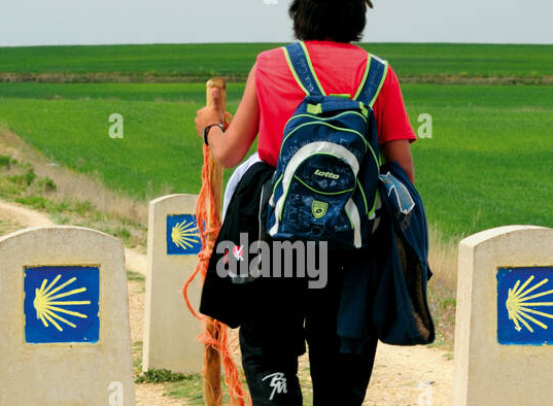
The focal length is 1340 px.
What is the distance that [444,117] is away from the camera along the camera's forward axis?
66.1 metres

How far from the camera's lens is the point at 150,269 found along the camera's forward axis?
1123cm

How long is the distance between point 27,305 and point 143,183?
29.2m

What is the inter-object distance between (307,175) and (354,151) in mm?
216

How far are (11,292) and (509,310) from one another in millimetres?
1974

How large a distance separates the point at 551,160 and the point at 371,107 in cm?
3939

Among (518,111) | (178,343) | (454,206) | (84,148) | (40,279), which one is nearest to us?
(40,279)

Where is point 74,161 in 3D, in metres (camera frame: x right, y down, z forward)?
(-6.05, -1.24, 40.42)

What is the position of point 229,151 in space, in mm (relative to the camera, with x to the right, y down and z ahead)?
(-201, -214, 5714)

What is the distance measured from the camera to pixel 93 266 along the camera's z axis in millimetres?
5315

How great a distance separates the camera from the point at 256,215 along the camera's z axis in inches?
220

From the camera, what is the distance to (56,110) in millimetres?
64231

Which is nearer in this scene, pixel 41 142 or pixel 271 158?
pixel 271 158

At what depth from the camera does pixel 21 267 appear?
17.2 ft

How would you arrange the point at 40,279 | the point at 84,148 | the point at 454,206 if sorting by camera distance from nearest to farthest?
the point at 40,279 → the point at 454,206 → the point at 84,148

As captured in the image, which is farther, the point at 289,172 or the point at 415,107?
the point at 415,107

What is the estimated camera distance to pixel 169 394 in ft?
34.1

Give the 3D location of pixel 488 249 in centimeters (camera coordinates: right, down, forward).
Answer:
(85, 19, 536)

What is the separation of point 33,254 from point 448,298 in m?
9.86

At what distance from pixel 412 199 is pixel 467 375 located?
773mm

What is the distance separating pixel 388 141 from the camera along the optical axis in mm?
5661

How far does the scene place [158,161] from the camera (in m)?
41.4
